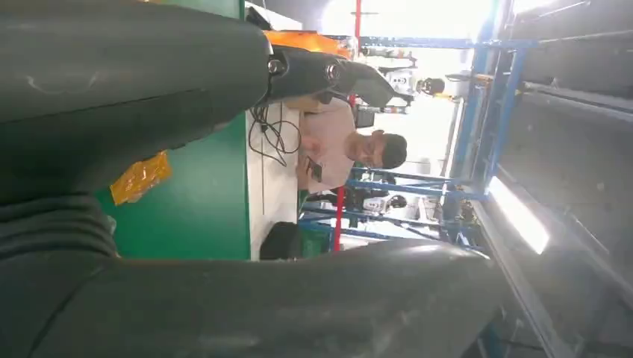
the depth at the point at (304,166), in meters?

1.499

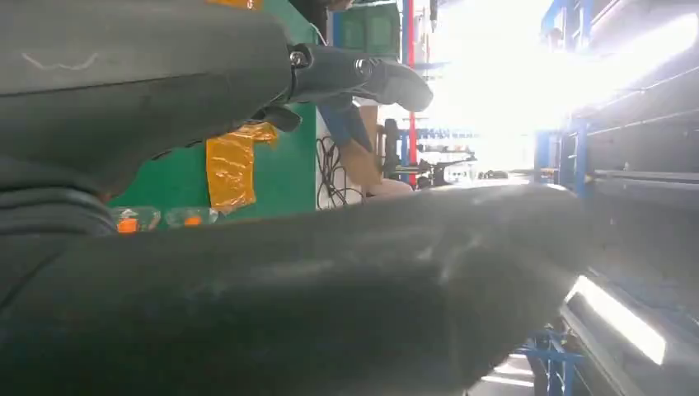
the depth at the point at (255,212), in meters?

0.685

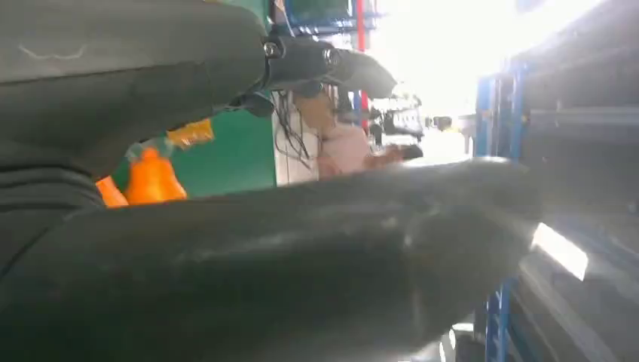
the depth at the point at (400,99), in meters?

3.750

